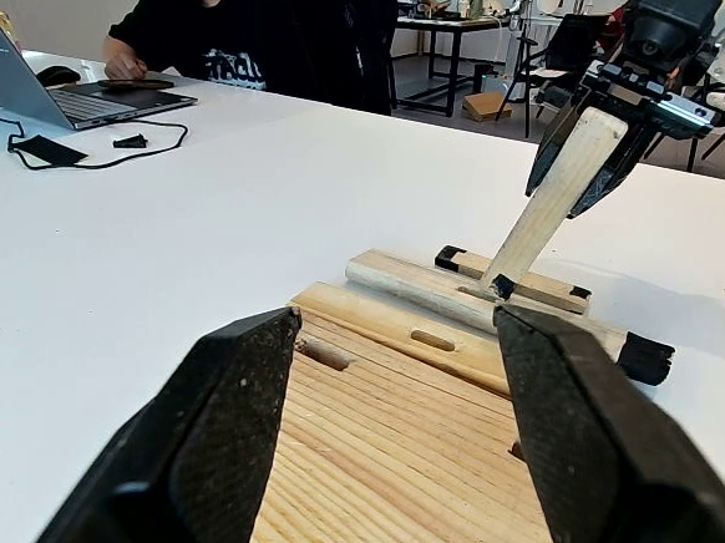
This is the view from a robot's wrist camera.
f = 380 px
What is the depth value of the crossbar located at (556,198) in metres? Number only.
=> 0.225
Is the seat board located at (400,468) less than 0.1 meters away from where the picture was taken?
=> Nope
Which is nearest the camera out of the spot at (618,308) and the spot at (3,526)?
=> spot at (3,526)
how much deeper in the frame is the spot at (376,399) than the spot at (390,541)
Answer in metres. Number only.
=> 0.057
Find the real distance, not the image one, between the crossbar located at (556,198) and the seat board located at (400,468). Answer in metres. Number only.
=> 0.177
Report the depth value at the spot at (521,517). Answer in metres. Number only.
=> 0.151
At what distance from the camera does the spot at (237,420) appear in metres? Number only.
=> 0.067
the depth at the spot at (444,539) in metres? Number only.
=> 0.146
